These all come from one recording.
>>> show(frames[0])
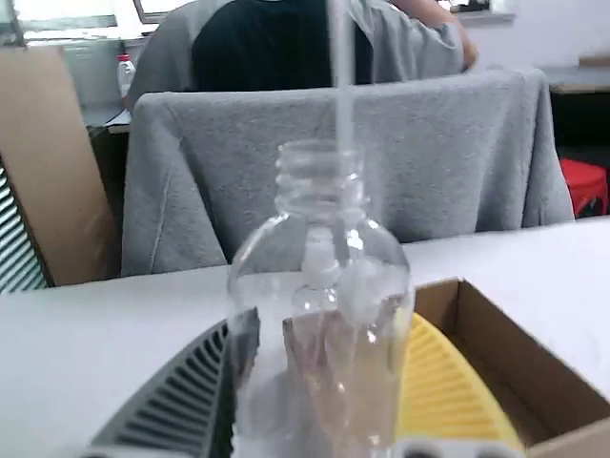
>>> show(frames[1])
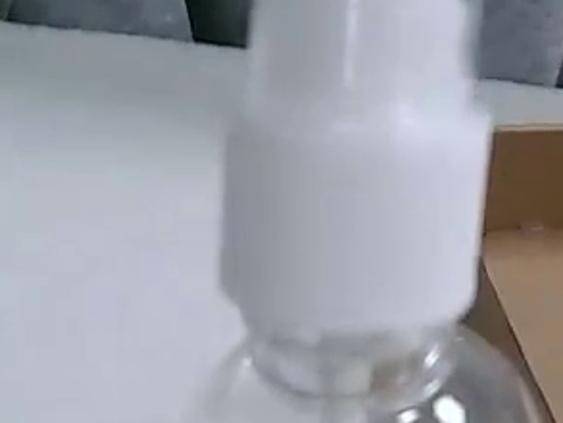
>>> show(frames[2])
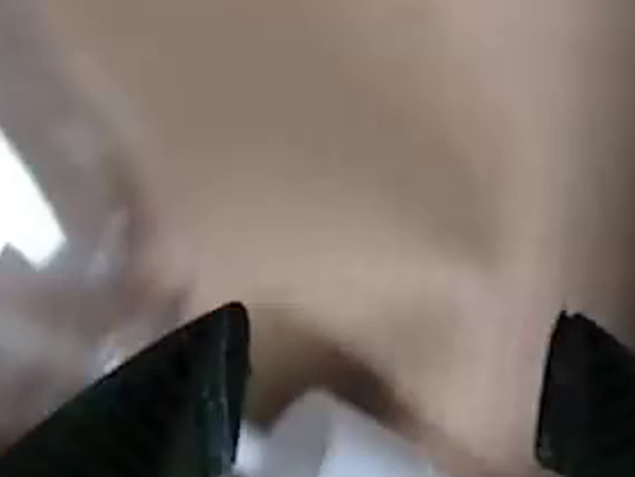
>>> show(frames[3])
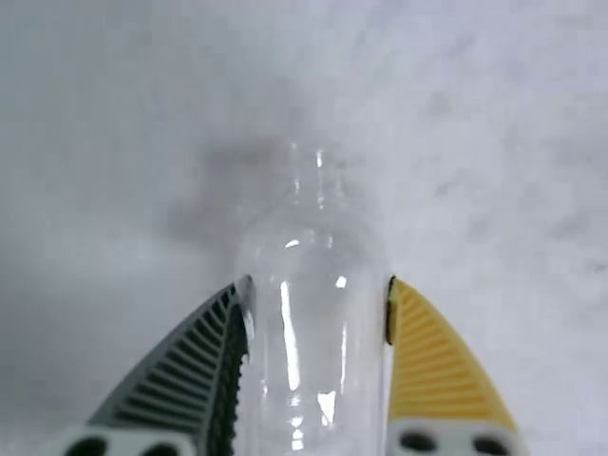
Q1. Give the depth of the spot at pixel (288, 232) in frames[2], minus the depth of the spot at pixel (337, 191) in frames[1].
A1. 4.7 centimetres

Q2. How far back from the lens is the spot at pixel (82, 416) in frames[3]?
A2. about 14.7 centimetres

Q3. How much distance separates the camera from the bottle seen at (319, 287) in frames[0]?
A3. about 8.7 centimetres

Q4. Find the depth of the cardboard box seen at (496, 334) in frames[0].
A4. about 32.9 centimetres

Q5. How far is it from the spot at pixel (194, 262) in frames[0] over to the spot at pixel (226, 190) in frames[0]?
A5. about 9.8 centimetres

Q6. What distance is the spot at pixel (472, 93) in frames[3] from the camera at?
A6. about 12.8 centimetres

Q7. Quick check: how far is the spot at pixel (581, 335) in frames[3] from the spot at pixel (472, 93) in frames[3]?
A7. about 8.9 centimetres

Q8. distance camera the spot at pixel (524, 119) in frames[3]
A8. about 13.0 centimetres

